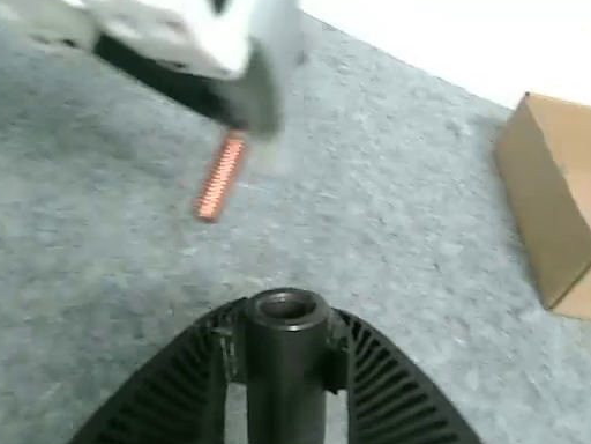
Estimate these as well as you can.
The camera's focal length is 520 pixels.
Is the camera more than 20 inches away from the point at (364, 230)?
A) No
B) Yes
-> A)
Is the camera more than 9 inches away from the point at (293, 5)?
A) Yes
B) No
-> B)
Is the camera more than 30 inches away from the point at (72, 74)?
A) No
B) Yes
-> A)
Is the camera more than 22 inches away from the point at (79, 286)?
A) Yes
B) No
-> B)
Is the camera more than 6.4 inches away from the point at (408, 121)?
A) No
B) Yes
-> B)
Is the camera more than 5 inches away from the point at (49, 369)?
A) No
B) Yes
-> B)
